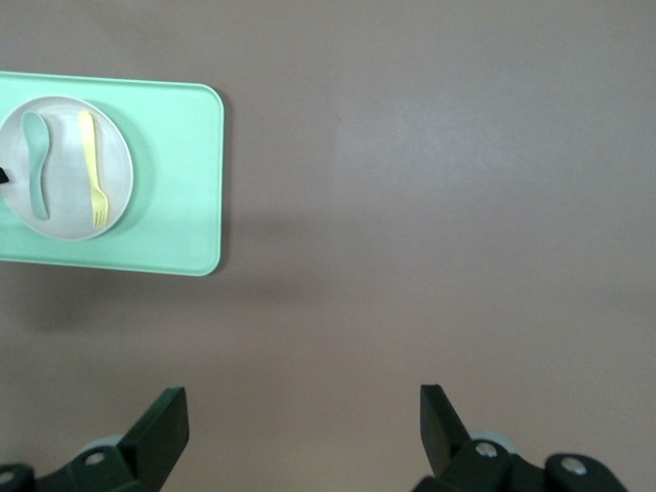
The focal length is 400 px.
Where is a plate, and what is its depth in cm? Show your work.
Location: (67, 210)
Edges: (66, 97), (66, 240)
Size in the image = 240 - 97 = 143 px
Physical size ~ 19.9 cm
Distance = focal length * physical size / size in the image = 400 * 19.9 / 143 = 55.7 cm
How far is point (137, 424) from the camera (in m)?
0.121
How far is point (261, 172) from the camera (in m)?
0.553
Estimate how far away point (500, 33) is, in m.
0.507
